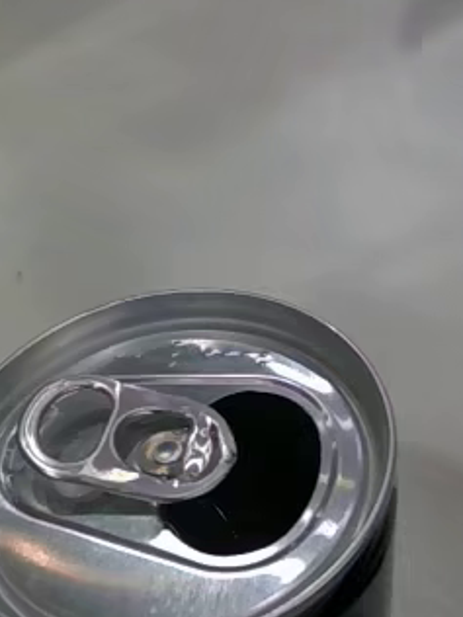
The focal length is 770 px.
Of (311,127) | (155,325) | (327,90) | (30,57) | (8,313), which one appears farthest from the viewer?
(30,57)

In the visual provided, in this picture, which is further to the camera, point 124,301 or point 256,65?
point 256,65

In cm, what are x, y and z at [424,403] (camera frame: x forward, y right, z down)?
(21.8, 5.6, 2.7)

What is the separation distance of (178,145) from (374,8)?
0.166 meters

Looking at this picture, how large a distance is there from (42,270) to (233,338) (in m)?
0.207

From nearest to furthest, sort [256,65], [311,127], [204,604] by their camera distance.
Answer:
[204,604], [311,127], [256,65]

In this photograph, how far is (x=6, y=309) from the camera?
0.277 metres

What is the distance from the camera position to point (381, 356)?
0.770 ft

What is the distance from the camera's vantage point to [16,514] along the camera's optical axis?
8.3 centimetres

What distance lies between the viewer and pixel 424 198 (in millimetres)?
297

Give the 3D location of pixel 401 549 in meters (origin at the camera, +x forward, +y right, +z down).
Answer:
(0.183, 0.042, 0.059)

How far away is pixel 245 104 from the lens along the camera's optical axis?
0.374 metres

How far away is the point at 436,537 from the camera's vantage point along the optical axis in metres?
0.184

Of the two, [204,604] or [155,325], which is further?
[155,325]

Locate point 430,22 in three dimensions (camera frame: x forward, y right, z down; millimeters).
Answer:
(418, 106, -151)

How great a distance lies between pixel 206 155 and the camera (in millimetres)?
342

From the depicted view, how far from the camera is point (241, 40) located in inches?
16.90

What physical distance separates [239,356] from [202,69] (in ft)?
1.105

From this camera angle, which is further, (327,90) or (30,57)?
(30,57)

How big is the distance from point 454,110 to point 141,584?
0.312 meters

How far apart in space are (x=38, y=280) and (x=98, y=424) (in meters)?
0.207

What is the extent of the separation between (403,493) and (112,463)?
0.128 meters

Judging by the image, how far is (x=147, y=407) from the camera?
0.300ft
